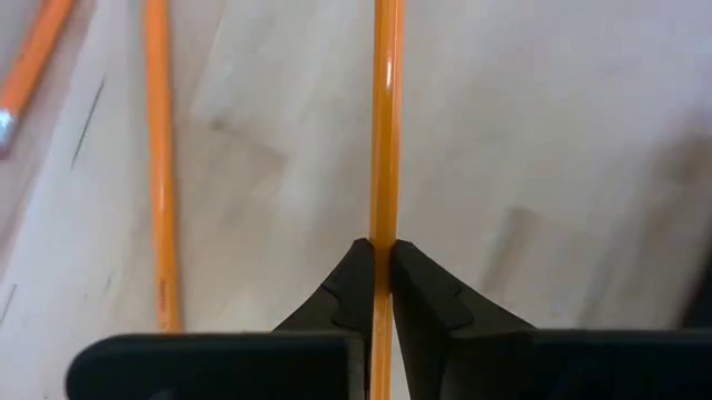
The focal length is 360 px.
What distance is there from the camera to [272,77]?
0.14 meters

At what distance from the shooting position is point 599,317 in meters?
0.14

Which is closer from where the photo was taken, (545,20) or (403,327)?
(403,327)

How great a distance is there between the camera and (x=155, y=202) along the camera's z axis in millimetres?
135

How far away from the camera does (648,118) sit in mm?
140

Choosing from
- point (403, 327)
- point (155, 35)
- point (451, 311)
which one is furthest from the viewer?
point (155, 35)

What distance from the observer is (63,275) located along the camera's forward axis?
0.451 ft

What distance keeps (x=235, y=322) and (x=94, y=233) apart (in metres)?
0.06

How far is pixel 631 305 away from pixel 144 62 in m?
0.21

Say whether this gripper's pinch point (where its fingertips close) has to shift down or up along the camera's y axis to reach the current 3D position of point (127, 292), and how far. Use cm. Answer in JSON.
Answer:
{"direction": "down", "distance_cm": 1.9}

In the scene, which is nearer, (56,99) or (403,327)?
(403,327)

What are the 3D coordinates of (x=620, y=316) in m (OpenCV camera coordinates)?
(0.107, 0.048, 0.143)

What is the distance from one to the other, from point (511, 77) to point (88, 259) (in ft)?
0.58

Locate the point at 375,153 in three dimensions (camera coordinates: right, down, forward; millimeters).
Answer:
(6, -11, 98)

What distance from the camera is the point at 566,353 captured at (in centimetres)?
3.5

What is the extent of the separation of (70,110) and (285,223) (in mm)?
91

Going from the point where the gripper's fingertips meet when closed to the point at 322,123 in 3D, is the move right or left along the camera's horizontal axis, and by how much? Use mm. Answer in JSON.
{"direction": "left", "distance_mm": 22}

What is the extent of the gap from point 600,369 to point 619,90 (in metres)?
0.14

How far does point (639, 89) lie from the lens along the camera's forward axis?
0.457ft

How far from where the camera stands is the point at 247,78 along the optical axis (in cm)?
13.6

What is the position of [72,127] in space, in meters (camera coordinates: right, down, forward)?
(-0.106, -0.026, 0.135)

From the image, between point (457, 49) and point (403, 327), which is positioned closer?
point (403, 327)

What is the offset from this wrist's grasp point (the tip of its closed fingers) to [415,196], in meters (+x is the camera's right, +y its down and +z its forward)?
(0.013, -0.019, 0.030)

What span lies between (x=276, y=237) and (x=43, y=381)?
107 mm

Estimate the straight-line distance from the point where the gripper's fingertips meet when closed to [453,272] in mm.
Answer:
44

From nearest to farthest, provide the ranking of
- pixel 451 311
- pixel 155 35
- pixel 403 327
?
1. pixel 451 311
2. pixel 403 327
3. pixel 155 35

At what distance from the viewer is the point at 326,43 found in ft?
0.45
